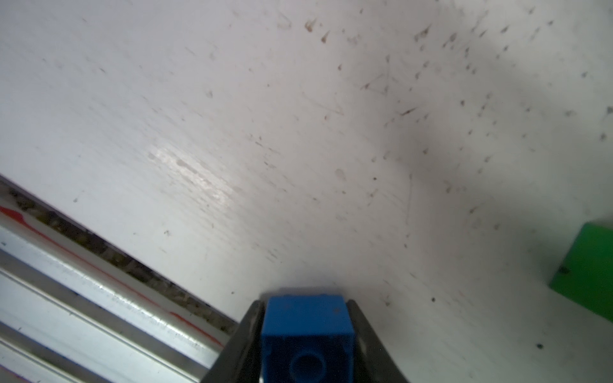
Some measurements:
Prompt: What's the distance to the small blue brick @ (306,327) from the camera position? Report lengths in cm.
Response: About 7.5 cm

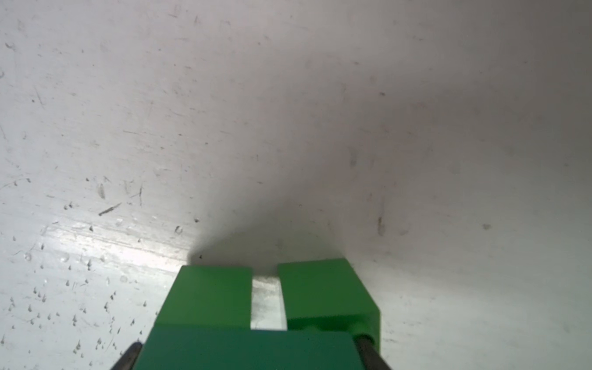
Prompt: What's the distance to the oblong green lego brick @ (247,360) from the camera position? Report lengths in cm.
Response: About 7.5 cm

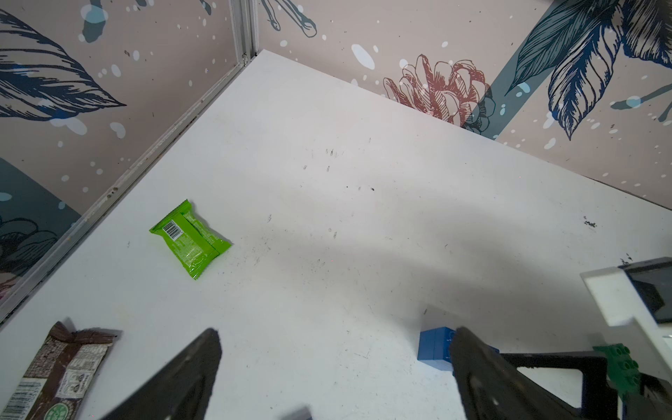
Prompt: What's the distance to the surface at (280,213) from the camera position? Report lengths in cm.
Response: About 35.1 cm

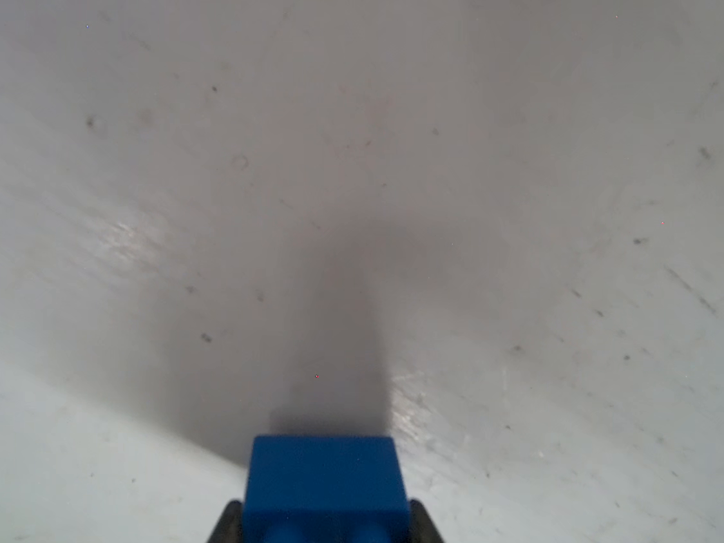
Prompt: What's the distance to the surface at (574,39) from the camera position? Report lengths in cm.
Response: About 8.1 cm

